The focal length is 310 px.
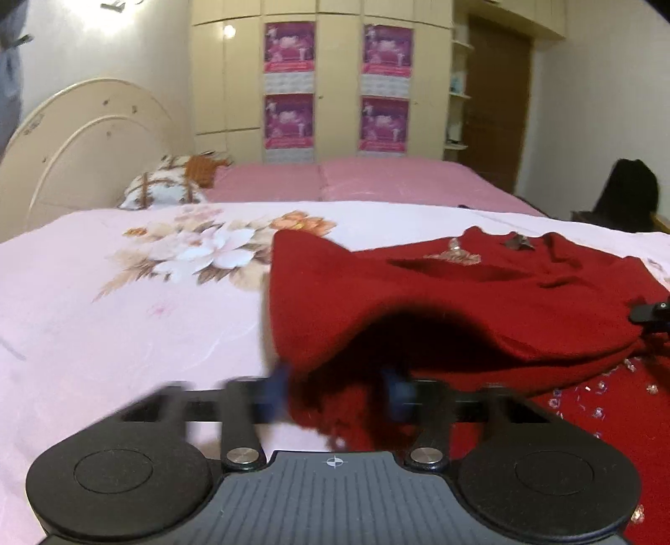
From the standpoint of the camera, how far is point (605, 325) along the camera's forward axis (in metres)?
0.169

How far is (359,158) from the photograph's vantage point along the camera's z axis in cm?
178.0

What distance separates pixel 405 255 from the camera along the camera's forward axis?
0.871ft

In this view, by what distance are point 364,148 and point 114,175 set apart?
5.914 feet

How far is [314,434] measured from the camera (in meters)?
0.131

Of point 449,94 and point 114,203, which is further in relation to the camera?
point 449,94

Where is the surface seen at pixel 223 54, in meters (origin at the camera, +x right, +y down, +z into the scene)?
(-0.846, -1.760, 1.712)

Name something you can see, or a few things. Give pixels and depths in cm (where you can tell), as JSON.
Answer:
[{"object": "cream headboard", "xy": [84, 143]}, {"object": "dark chair", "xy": [628, 197]}, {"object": "patterned pillow", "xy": [163, 189], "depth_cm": 100.9}, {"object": "red knit sweater", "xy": [440, 294]}, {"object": "floral bedsheet", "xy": [126, 302], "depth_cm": 20.2}, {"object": "pink bed", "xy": [369, 180], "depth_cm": 131.0}]

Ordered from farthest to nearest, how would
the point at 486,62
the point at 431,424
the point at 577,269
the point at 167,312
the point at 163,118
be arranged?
the point at 486,62
the point at 163,118
the point at 577,269
the point at 167,312
the point at 431,424

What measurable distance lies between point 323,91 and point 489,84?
5.617ft

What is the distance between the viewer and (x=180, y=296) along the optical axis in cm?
21.3

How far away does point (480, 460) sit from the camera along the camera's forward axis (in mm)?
59

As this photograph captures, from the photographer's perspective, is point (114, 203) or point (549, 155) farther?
point (549, 155)

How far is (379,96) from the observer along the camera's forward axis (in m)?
2.035

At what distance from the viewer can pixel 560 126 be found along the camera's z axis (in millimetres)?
2177

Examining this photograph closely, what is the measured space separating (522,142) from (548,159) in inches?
14.52

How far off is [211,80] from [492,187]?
206.4cm

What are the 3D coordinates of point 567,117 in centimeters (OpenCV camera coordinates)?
(216.2, -167.1, 204.4)
